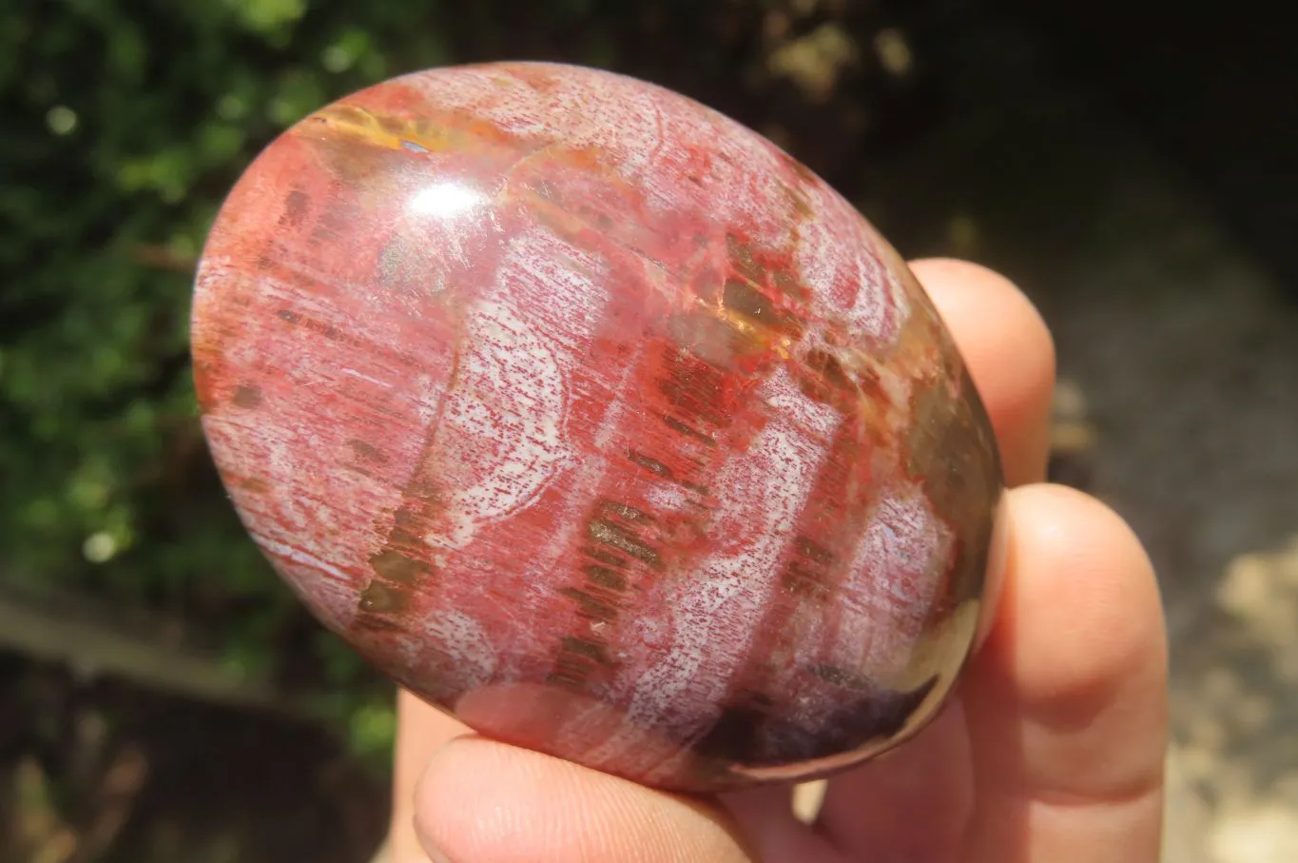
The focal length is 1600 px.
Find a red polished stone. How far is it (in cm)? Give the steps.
Pixel: (596, 421)
Endpoints: (239, 187), (959, 661)
Size in the image = √((959 - 239)² + (661 - 187)²) = 862 px
Physical size ≈ 6.7 cm
Distance from the camera = focal length · physical size / size in the image = 1600 · 6.7 / 862 = 12.4 cm
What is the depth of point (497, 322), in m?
0.121
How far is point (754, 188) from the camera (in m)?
0.129
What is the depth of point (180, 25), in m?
0.177
